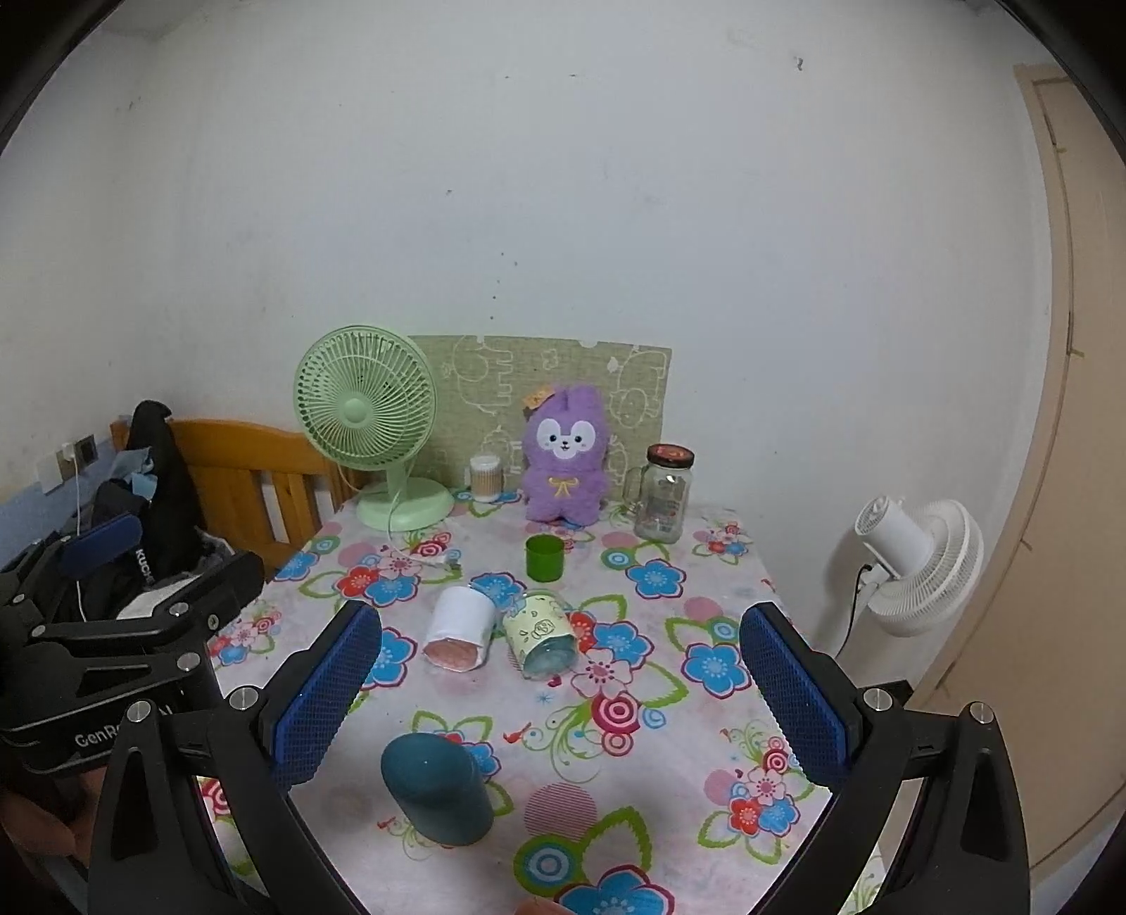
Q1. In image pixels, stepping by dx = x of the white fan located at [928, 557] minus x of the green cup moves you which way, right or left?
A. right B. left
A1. A. right

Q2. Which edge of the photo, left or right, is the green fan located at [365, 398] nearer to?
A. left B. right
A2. A. left

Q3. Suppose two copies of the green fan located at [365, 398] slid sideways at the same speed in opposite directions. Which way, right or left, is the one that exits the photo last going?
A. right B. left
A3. A. right

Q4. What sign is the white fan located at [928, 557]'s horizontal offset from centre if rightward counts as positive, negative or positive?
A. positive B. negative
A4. A. positive

